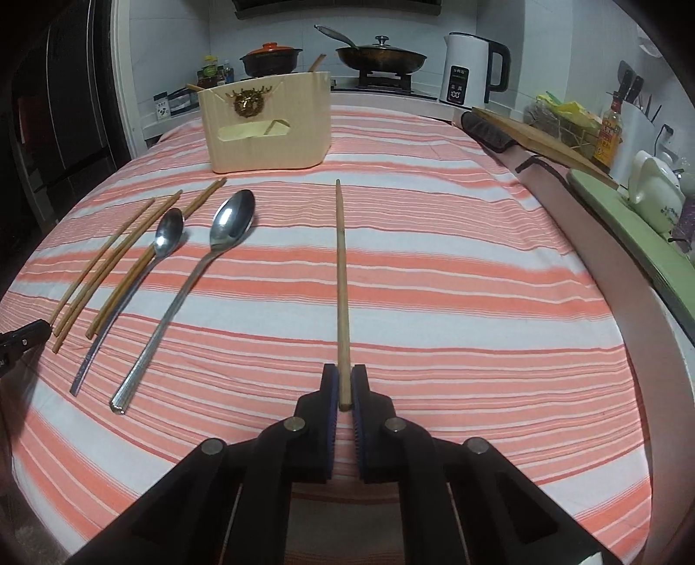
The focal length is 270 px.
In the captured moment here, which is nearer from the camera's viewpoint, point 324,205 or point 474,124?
point 324,205

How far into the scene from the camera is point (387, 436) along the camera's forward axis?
0.236 feet

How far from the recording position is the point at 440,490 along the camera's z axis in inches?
1.85

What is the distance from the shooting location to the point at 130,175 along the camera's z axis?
1.201 feet

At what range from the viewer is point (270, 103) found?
235 millimetres

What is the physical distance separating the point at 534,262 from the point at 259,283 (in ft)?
0.727

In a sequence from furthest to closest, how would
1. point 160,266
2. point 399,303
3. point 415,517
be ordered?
point 160,266, point 399,303, point 415,517

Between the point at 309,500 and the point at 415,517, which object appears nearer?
the point at 415,517

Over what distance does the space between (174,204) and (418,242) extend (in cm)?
27.8

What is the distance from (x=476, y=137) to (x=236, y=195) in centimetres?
47.5

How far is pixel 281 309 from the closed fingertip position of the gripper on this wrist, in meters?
0.056

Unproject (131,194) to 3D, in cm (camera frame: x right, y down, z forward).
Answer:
(-33.4, -16.8, 29.9)

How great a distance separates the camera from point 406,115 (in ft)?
1.826

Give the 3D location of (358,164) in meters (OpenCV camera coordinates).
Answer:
(0.019, -0.169, 0.304)

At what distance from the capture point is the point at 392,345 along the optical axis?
0.141 metres

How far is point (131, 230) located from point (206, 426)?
0.256 metres

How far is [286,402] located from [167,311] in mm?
105

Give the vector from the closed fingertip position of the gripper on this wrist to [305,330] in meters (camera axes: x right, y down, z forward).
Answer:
(-0.022, -0.020, 0.018)

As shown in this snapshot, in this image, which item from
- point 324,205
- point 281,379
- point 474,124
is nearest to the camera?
point 281,379

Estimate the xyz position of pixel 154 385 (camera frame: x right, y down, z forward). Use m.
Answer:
(-0.107, 0.048, 0.119)

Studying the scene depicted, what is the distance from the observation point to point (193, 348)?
0.137m

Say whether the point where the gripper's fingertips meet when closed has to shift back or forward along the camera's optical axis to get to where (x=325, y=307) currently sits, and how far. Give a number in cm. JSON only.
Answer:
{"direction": "forward", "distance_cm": 2.9}

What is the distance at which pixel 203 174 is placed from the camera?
1.030 feet

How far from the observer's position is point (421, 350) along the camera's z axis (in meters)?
0.138

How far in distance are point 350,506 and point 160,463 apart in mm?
93

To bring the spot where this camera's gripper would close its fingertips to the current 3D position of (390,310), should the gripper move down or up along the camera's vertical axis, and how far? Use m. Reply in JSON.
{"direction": "up", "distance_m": 0.030}

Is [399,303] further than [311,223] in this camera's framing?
No
